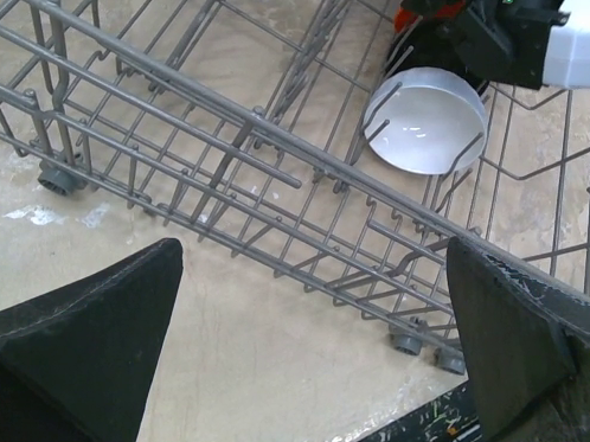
The physical width of the white bowl at <434, 115> comes out to 118 mm.
The camera's distance to the white bowl at <434, 115> comes out to 461 mm.
